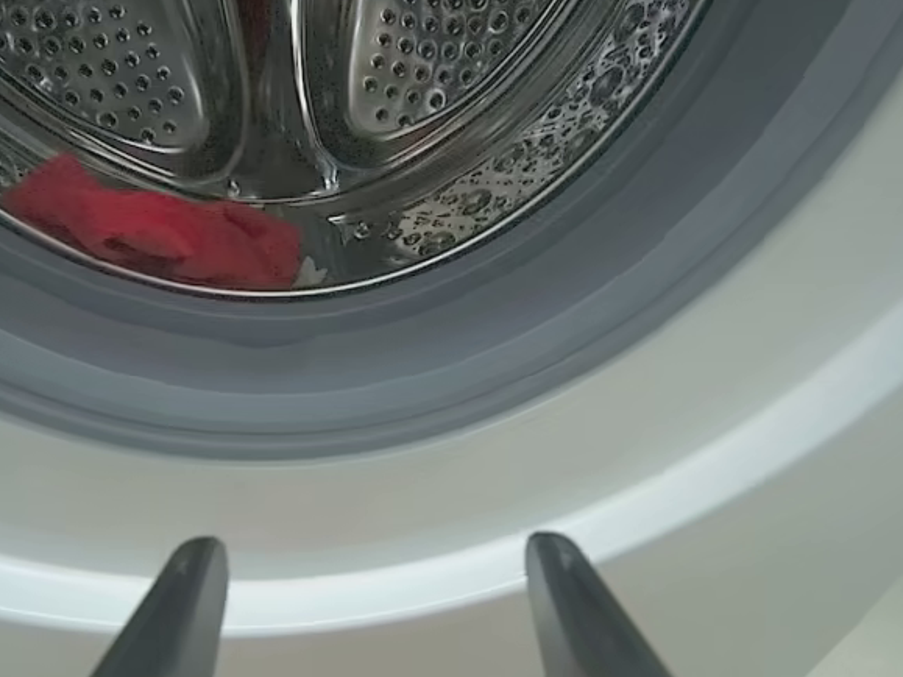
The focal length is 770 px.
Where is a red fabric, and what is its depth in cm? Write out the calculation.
Pixel: (195, 241)
Opposite edges: (12, 187), (298, 268)
Size in pixels = √((298 - 12)² + (268 - 187)²) = 297 px
True size ≈ 10.6 cm
Depth = focal length × true size / size in pixels = 770 × 10.6 / 297 = 27.5 cm
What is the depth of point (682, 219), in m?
0.207
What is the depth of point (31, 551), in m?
0.260
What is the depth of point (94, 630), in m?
0.269
